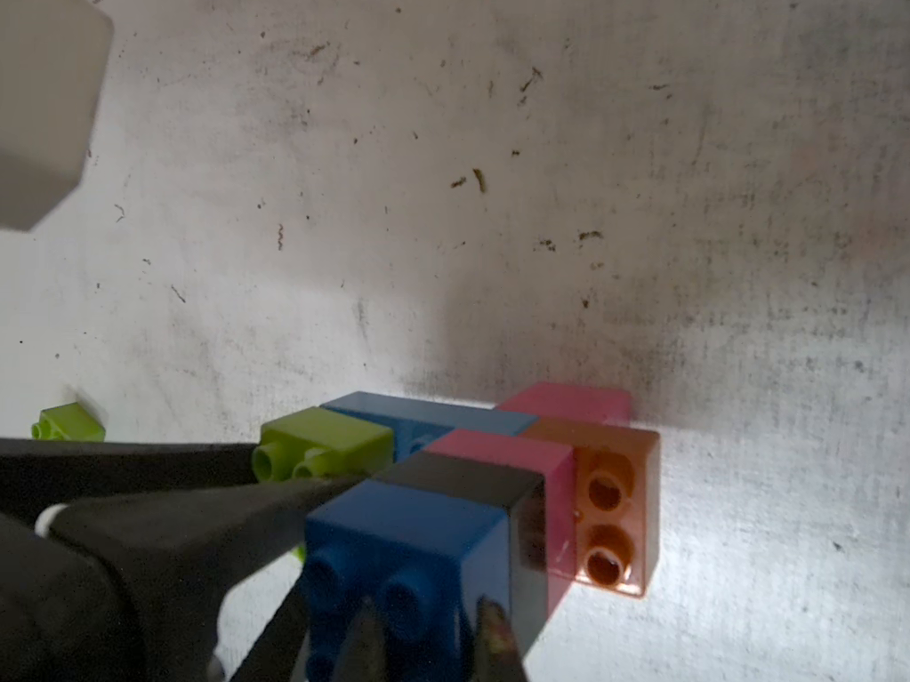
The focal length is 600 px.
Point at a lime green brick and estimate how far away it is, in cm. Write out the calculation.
Location: (314, 443)
Edge pixels: (257, 446), (392, 437)
Size in pixels = √((392 − 257)² + (446 − 437)²) = 135 px
Actual size ≈ 3.9 cm
Depth = focal length × actual size ÷ size in pixels = 600 × 3.9 ÷ 135 = 17.3 cm
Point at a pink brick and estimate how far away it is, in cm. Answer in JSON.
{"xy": [545, 458], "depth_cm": 13.3}
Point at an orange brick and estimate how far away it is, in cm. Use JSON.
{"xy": [616, 491], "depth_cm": 14.1}
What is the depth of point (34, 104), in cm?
8.7
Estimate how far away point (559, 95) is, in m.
0.195
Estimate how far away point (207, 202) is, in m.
0.278
